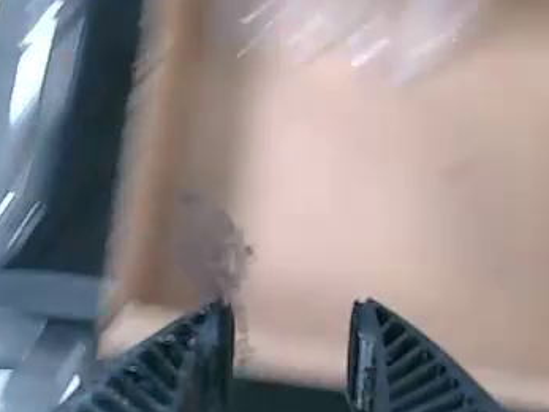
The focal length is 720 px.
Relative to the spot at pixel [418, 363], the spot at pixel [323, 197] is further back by 123 mm.
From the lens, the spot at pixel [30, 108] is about 231 mm away.
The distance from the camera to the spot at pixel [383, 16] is 237 mm.
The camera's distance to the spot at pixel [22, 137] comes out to 230 mm.
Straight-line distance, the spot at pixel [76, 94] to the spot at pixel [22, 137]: 22 mm.
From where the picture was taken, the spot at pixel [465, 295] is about 231 mm away.
